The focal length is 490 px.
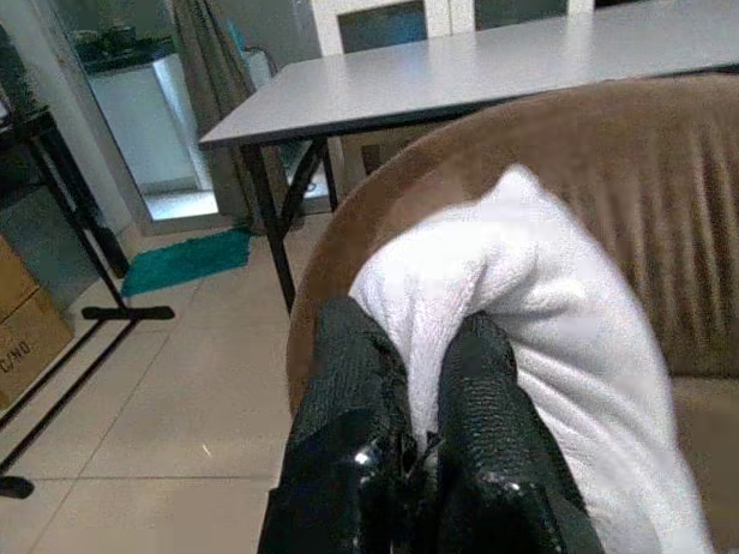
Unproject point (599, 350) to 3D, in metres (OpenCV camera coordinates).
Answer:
(0.052, 0.017, 0.109)

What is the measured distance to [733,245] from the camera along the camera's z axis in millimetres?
557

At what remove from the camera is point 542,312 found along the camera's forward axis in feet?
0.34

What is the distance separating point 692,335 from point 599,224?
180mm

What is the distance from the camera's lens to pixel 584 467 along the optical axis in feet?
0.34

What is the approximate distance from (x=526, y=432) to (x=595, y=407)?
0.06 metres

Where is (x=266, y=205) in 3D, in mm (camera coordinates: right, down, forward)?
(-188, -131, 889)

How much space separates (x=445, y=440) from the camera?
2.45 inches

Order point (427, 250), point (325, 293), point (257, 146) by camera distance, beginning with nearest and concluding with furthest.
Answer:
1. point (427, 250)
2. point (325, 293)
3. point (257, 146)

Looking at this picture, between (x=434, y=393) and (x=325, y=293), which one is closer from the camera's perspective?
(x=434, y=393)

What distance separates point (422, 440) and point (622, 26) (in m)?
1.10

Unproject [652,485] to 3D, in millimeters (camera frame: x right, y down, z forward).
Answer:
(61, 45, 106)

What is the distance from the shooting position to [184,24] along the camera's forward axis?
1.48 metres

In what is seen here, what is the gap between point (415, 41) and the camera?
1.21 m

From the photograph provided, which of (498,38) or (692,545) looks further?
(498,38)

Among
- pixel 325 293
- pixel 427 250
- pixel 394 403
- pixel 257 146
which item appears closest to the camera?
pixel 394 403

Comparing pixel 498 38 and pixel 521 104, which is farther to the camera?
pixel 498 38

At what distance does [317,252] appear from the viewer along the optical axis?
0.55m

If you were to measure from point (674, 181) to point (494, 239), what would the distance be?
0.59m

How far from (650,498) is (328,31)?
1345 millimetres

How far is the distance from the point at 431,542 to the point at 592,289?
7.2cm

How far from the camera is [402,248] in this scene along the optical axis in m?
0.09

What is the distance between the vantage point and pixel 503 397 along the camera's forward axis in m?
0.06
